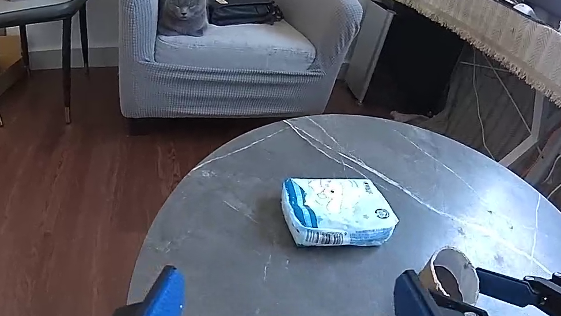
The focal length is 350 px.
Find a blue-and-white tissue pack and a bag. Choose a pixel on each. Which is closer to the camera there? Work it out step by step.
Blue-and-white tissue pack: at (323, 211), depth: about 24.3 cm
Bag: at (230, 5), depth: about 103.4 cm
Depths: 24.3 < 103.4
Closer to the camera: blue-and-white tissue pack
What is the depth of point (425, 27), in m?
1.407
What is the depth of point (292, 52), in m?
1.010
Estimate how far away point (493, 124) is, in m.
1.418
